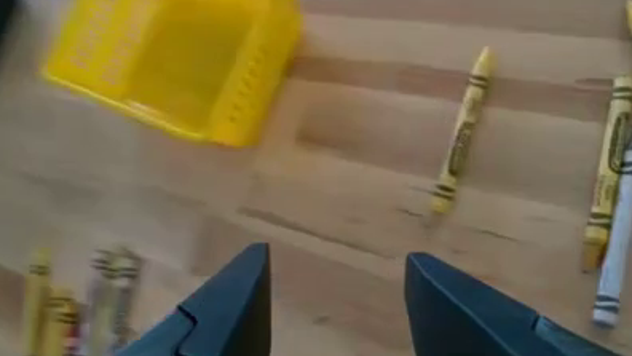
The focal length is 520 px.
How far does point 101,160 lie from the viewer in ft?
1.208

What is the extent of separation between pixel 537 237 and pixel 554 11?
0.388 feet

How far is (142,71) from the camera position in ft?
1.214

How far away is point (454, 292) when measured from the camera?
8.4cm

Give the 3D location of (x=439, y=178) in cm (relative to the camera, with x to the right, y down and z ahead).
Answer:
(6.4, 0.0, 27.0)

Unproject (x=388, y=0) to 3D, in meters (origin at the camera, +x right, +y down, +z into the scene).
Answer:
(0.043, -0.106, 0.311)

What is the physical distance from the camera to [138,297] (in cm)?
32.4

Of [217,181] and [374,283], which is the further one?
[217,181]

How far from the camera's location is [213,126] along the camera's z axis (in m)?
0.267

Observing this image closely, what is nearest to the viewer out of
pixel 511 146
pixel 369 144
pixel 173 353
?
pixel 173 353

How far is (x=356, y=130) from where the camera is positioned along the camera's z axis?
297 mm

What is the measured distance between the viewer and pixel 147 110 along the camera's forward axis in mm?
357

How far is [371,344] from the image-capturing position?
0.262 m

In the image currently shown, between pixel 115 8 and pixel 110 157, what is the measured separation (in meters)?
0.103

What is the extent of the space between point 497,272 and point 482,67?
105 mm

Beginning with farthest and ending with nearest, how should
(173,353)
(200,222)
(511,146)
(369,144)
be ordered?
(200,222) → (369,144) → (511,146) → (173,353)

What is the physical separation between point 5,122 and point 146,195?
17.5 cm

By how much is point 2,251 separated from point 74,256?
0.075 meters

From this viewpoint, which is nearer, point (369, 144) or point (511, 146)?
point (511, 146)

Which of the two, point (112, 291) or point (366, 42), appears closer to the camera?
point (366, 42)

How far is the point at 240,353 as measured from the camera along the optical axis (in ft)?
0.223

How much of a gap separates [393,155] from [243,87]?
90mm

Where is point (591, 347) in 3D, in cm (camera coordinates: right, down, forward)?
(3.6, 2.2, 6.8)
